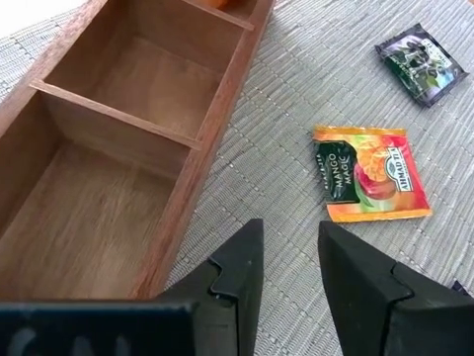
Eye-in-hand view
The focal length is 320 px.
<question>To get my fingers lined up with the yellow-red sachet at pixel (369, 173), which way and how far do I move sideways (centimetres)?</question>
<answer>Measured left/right from the fingertips, the yellow-red sachet at pixel (369, 173) sits 5.4 cm to the right.</answer>
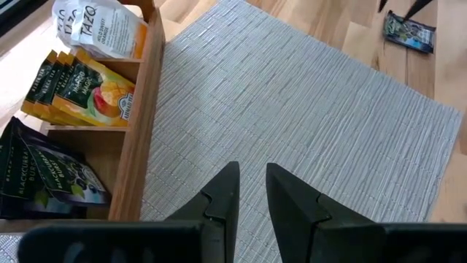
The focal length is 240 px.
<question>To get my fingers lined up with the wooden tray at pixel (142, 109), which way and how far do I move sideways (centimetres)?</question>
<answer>Measured left/right from the fingertips, the wooden tray at pixel (142, 109) sits 10.0 cm to the left.</answer>
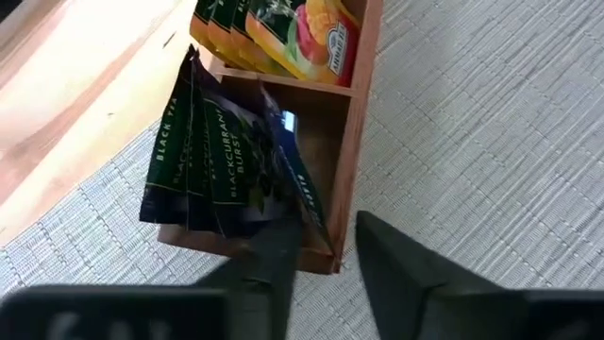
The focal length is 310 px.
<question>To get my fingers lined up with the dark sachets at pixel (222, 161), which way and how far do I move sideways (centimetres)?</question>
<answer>Measured left/right from the fingertips, the dark sachets at pixel (222, 161) sits 4.2 cm to the left.</answer>
